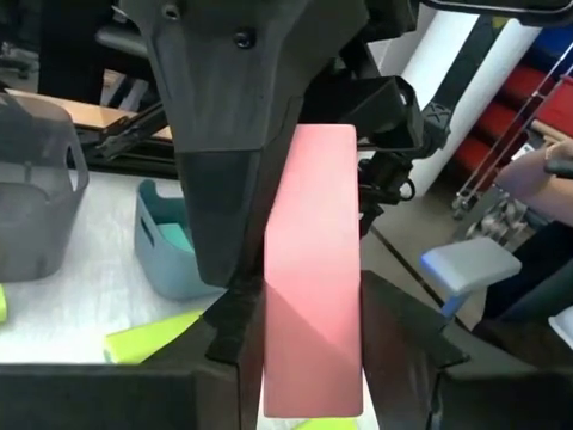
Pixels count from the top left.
- Please estimate how far the spot at pixel (198, 43) lies from the spot at pixel (491, 221). (Unit: cm) Reply in plain English.
- The straight-line distance between the spot at pixel (198, 43) and the spot at pixel (491, 221) is 233.6 cm.
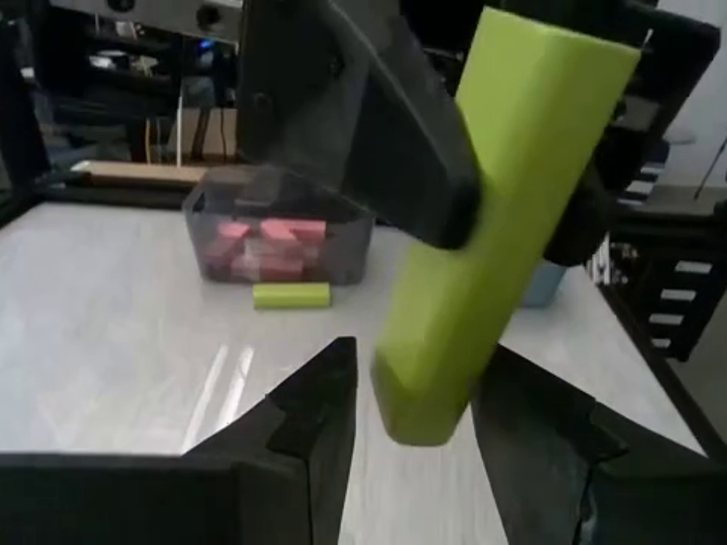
- Please estimate how far the spot at pixel (215, 327) lies from the spot at pixel (376, 182). (Unit: cm) Reply in plain English.
- The straight-line distance between the spot at pixel (215, 327) and the spot at pixel (376, 182) is 39.3 cm.
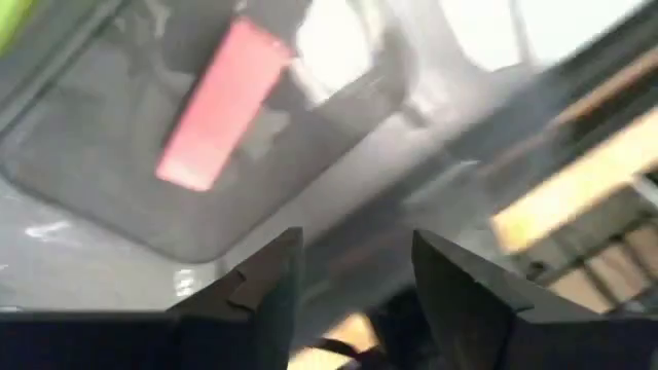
- Please estimate how far the spot at pixel (31, 122) lies from the spot at pixel (131, 117). (Unit: cm) Reply in plain English.
- The straight-line distance between the spot at pixel (31, 122) and the spot at pixel (131, 117) is 3.9 cm.
